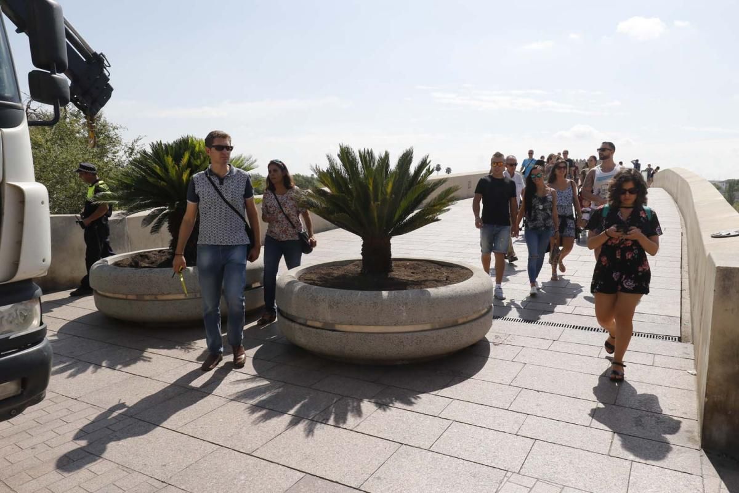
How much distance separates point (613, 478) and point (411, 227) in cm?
314

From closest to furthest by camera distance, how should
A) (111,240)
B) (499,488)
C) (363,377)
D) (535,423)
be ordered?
(499,488) → (535,423) → (363,377) → (111,240)

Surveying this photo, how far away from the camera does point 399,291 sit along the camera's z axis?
15.6 ft

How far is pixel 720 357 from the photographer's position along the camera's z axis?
3367mm

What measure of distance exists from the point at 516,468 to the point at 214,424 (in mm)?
1967

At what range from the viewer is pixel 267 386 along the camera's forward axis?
456 centimetres

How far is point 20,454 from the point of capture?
361 cm

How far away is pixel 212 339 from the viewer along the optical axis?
199 inches

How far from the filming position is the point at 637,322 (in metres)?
6.07

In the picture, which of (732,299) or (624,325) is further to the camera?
(624,325)

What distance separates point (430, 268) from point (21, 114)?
393 centimetres

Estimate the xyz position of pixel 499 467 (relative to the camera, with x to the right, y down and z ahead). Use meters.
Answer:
(0.73, 1.24, 3.30)

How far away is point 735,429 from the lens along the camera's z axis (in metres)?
3.38

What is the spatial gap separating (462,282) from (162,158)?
380 centimetres

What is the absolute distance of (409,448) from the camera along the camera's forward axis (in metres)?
3.53

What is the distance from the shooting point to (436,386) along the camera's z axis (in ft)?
14.8

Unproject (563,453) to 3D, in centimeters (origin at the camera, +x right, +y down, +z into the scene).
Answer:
(113, 121, 344)

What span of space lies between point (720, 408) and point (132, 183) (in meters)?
5.94

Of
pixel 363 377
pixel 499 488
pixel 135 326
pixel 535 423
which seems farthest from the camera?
pixel 135 326

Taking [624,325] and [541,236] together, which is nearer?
[624,325]

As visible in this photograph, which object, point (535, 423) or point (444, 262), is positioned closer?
point (535, 423)

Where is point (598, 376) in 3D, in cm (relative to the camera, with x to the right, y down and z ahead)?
(180, 102, 464)

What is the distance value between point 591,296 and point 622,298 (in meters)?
2.96
